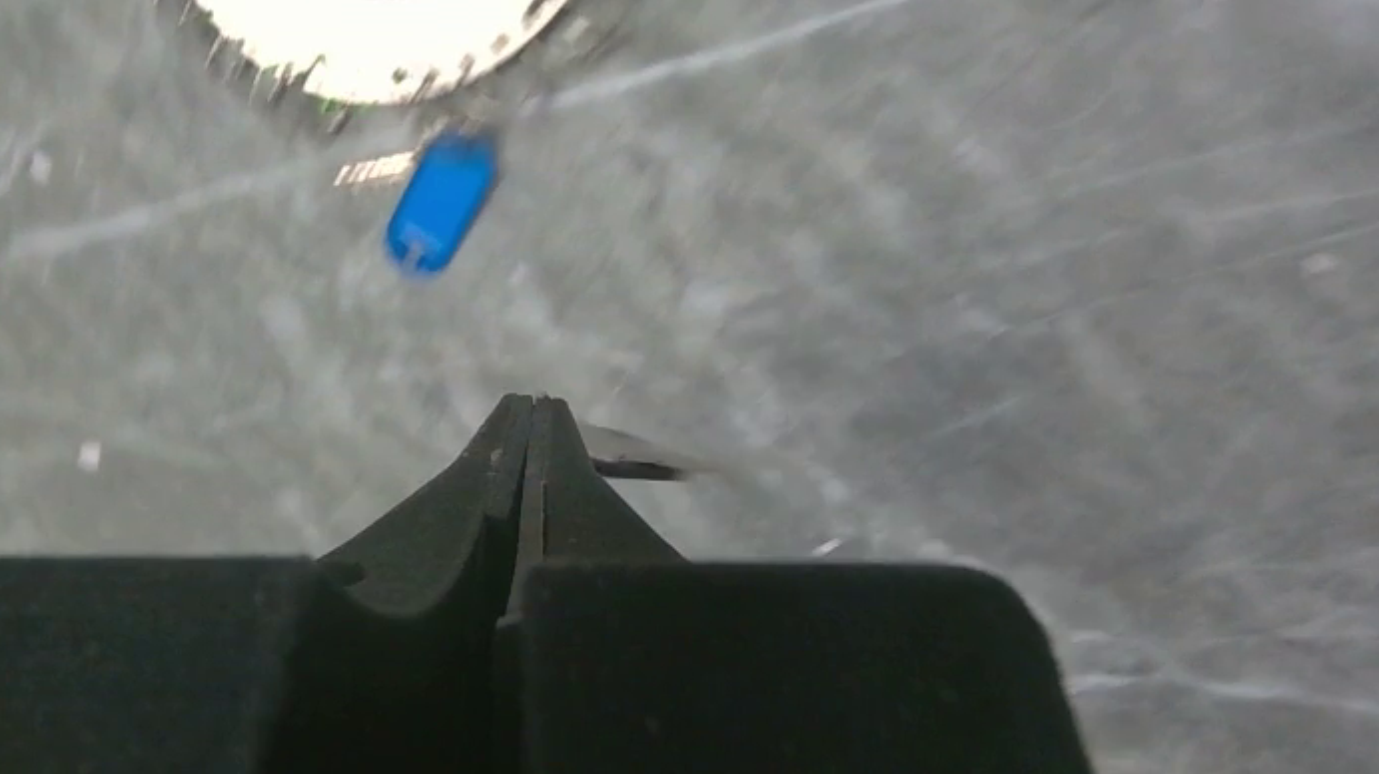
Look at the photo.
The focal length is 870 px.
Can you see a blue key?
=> Yes.
